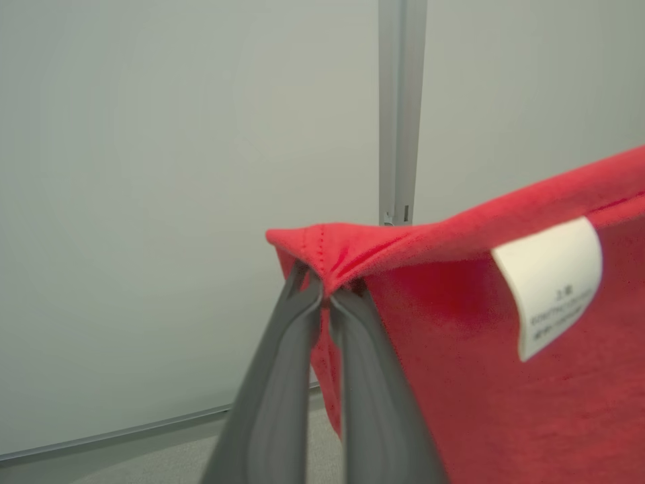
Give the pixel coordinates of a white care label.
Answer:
(549, 286)

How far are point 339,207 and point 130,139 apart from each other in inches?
13.38

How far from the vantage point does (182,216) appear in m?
0.52

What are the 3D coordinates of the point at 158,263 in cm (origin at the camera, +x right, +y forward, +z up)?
(-27.9, 55.1, -3.6)

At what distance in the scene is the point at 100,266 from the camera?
528 mm

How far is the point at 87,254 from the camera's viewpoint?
1.681ft

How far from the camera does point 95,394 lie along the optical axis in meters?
0.66

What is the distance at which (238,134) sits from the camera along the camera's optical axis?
47.9 centimetres

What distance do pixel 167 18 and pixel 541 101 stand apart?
2.003 ft

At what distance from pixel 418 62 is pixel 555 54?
0.25m

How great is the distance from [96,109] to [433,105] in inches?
19.66

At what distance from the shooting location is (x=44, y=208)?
0.46m

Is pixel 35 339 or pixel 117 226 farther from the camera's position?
pixel 35 339

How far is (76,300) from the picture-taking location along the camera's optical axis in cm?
54.8

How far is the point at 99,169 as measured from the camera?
17.93 inches

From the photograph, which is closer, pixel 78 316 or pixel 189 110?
pixel 189 110

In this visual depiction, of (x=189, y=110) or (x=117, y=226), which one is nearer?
(x=189, y=110)

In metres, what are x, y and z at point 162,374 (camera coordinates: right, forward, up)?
(-0.334, 0.679, -0.278)

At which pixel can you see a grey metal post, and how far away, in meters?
[401,100], 0.514 meters
